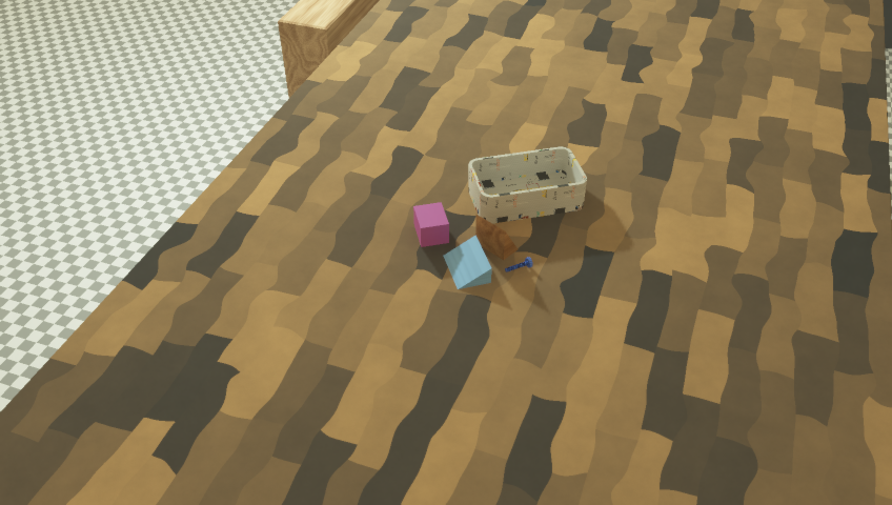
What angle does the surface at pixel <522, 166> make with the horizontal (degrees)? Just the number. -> 90
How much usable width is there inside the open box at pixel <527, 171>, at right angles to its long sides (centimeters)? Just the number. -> 8.6
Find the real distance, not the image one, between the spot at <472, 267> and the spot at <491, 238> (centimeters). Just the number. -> 5.5
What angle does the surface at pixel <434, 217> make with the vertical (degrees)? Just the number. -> 90
